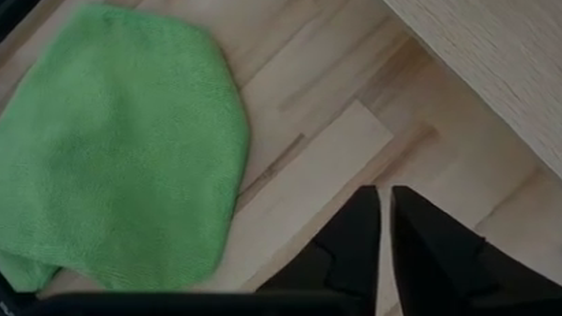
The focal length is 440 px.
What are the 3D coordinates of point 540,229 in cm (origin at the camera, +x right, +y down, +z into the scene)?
(19.6, 5.5, 31.2)

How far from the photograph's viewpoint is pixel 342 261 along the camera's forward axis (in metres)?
0.07

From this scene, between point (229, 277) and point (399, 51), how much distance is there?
0.735ft

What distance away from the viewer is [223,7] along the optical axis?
1.190 feet

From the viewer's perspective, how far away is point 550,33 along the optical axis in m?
0.18

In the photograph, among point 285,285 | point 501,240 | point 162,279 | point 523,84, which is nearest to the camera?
point 285,285

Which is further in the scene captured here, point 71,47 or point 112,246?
point 71,47

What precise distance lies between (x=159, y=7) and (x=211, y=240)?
0.636 feet

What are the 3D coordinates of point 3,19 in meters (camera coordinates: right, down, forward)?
(-0.228, -0.116, 0.398)

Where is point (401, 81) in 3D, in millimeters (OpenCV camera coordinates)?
(94, -60, 333)

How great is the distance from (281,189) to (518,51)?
0.709ft

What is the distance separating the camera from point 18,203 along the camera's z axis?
0.34 meters

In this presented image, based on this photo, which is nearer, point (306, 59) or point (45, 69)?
point (306, 59)

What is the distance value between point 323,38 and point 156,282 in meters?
0.22

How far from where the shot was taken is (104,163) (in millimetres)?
360

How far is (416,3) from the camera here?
0.19 metres

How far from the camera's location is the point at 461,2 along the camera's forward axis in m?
0.19

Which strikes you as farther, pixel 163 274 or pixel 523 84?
pixel 163 274

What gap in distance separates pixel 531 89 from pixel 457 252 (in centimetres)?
14.7

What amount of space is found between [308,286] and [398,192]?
0.148ft

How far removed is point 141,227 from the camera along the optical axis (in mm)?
351

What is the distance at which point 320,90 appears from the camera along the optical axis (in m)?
0.35

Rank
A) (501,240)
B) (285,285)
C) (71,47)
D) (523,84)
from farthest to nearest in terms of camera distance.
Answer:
(71,47) > (501,240) > (523,84) > (285,285)
